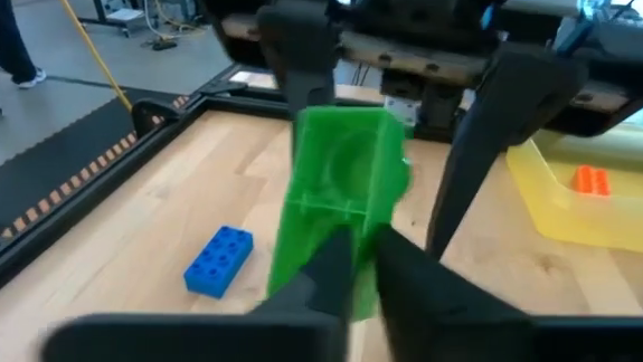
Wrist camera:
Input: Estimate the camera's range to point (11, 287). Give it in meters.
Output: 0.300m
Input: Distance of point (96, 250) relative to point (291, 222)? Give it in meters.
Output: 0.303m
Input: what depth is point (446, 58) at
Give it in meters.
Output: 0.151m
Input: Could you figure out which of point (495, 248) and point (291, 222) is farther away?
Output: Point (495, 248)
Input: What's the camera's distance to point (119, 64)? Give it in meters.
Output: 3.043m
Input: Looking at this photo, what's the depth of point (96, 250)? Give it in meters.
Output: 0.336m
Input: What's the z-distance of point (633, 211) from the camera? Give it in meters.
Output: 0.330m
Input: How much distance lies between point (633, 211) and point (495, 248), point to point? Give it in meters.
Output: 0.126m
